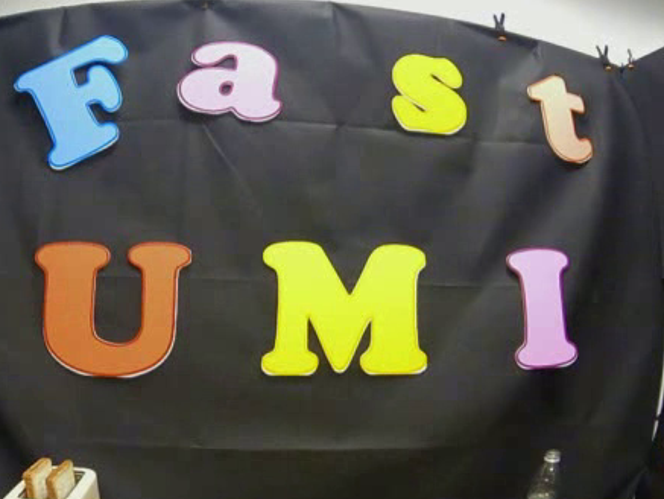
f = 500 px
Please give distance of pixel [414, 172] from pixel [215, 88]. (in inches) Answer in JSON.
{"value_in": 17.4}
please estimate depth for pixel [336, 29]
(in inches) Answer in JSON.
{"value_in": 39.1}
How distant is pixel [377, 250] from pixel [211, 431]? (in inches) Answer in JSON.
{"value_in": 19.8}
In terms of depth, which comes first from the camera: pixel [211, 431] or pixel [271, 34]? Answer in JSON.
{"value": "pixel [211, 431]"}
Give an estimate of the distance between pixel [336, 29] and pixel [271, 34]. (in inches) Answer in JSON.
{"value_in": 5.7}
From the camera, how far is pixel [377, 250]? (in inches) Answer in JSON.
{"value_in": 37.2}
